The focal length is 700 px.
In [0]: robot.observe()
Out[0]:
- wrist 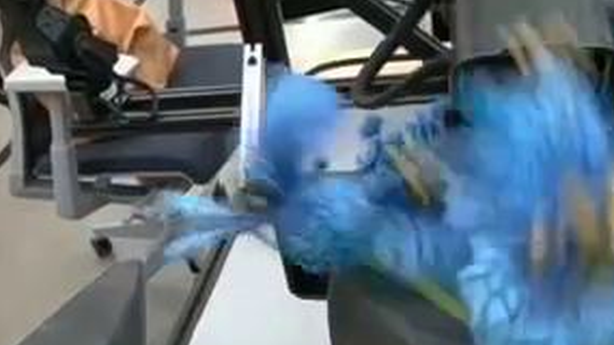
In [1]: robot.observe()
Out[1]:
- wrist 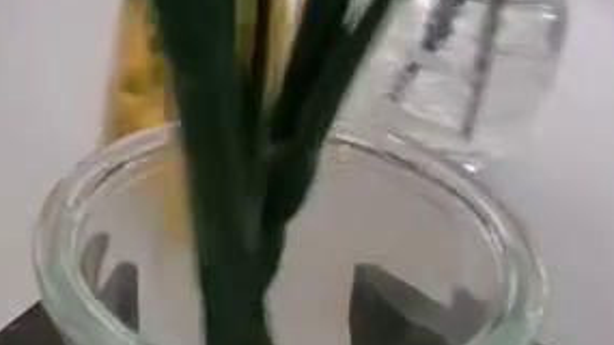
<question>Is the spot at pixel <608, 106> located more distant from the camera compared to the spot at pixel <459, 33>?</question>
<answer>yes</answer>
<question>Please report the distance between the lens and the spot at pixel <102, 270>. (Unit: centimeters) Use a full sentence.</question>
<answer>The camera depth at the spot at pixel <102, 270> is 9 centimeters.</answer>
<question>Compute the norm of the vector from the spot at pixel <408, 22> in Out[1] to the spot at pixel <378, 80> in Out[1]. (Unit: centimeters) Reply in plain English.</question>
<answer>Straight-line distance, the spot at pixel <408, 22> in Out[1] to the spot at pixel <378, 80> in Out[1]: 3 centimeters.</answer>
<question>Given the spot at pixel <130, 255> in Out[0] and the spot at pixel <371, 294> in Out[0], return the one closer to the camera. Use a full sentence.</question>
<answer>Comparing the spot at pixel <130, 255> in Out[0] with the spot at pixel <371, 294> in Out[0], the nearer to the camera is the spot at pixel <371, 294> in Out[0].</answer>
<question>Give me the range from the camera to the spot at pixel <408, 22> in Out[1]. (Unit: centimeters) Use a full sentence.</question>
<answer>The range from the camera to the spot at pixel <408, 22> in Out[1] is 27 centimeters.</answer>
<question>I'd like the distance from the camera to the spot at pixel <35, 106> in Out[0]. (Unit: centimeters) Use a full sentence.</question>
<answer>The picture puts the spot at pixel <35, 106> in Out[0] at a depth of 144 centimeters.</answer>
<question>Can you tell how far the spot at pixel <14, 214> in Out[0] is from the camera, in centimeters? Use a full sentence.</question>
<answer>The estimated depth of the spot at pixel <14, 214> in Out[0] from the camera is 242 centimeters.</answer>
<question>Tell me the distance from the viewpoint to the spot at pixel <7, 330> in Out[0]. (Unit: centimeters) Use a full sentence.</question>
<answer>The distance between the lens and the spot at pixel <7, 330> in Out[0] is 190 centimeters.</answer>
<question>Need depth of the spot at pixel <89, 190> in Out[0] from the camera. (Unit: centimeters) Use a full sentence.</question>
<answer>The spot at pixel <89, 190> in Out[0] has a depth from the camera of 154 centimeters.</answer>
